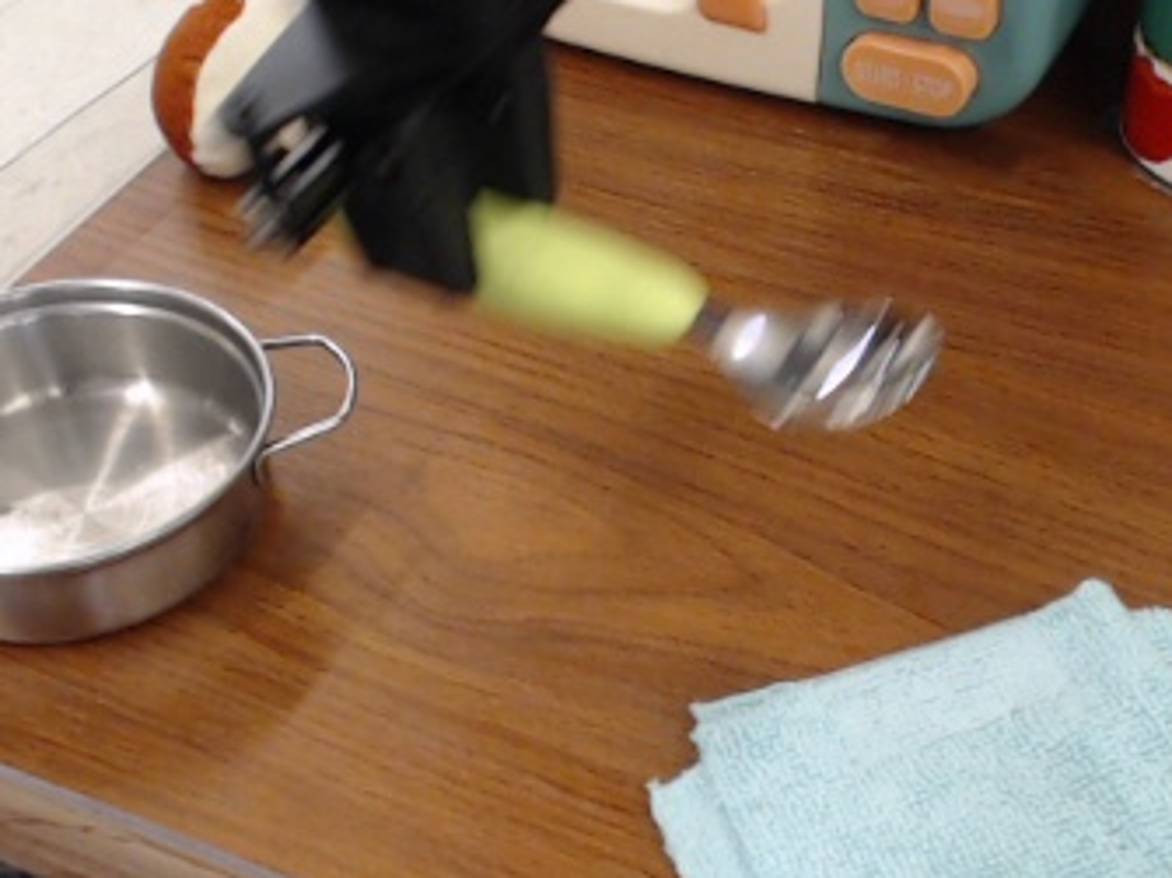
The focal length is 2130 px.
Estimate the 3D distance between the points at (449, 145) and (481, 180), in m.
0.045
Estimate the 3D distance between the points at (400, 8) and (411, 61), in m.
0.011
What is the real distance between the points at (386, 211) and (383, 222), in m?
0.004
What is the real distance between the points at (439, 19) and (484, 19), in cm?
1.1
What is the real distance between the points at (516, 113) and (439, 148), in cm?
3.1
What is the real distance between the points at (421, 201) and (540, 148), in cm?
4.0
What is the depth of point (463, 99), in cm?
44.9
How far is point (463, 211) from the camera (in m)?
0.430
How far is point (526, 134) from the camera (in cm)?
44.6
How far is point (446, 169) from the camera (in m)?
0.420
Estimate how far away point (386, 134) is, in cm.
40.6
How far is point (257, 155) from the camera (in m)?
0.393
